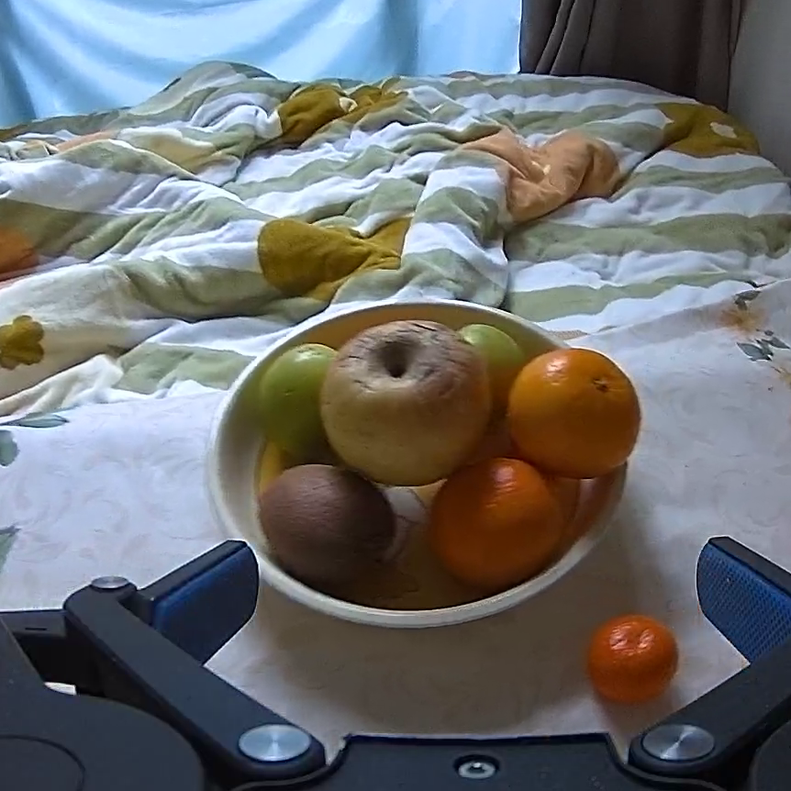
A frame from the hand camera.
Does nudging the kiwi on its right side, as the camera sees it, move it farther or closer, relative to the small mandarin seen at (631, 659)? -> farther
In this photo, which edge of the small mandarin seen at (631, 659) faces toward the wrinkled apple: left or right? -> left
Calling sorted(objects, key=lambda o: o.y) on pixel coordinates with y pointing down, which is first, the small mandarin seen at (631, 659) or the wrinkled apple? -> the wrinkled apple
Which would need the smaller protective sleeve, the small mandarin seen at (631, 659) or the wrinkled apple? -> the small mandarin
